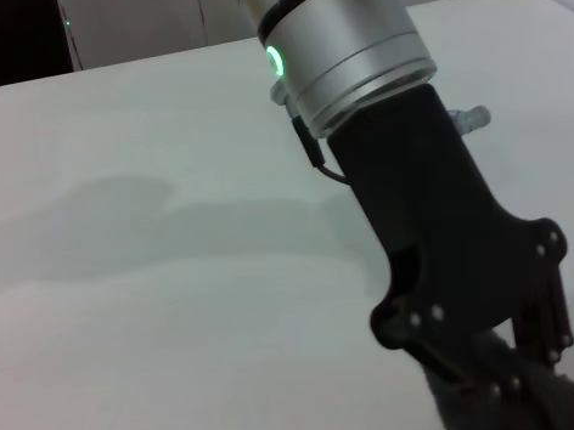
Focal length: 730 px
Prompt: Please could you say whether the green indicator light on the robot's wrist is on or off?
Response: The green light is on.

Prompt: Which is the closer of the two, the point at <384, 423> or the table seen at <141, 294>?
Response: The point at <384, 423>.

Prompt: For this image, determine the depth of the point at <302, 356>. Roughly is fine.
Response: About 39 centimetres.

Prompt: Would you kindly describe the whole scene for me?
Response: A robot's silver wrist and black gripper reach across the view above a mostly bare white surface with soft shadows on it. A small clear or pale object is partly hidden behind the gripper. Grey panels and a dark area are visible beyond the surface at the top left.

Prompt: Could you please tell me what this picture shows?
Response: It shows a black and silver robot gripper, seen close up, over a plain white surface.

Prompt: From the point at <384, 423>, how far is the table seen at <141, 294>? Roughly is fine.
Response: About 17 centimetres.

